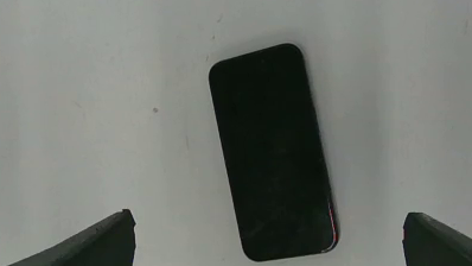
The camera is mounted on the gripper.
(1) Please report the distance between the lens and the phone @ (268, 126). Use centimeters. Digits only.
Solution: 32.2
(2) In the real world, how long is the phone @ (268, 126)? Use centimeters. Digits only.
Solution: 14.3
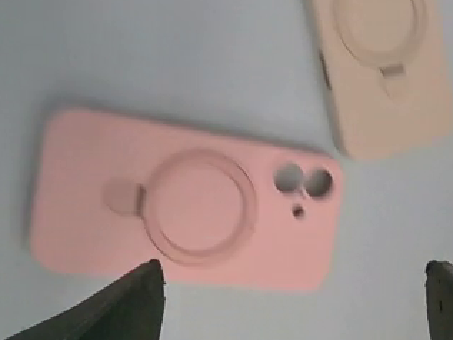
(3) Please report the distance between the lens and the phone @ (229, 210). Use centimeters. Digits only.
Solution: 28.0
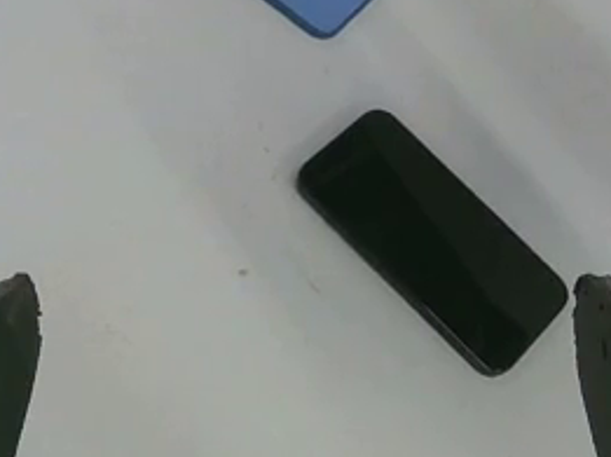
(4) Please report the distance between the lens and the phone @ (413, 221). Use centimeters. Digits only.
Solution: 47.3
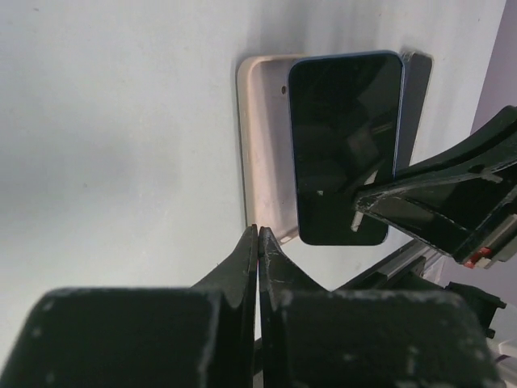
(5) Please report the distance between the lens and the beige case. Use centimeters. Digits only.
Solution: 24.8
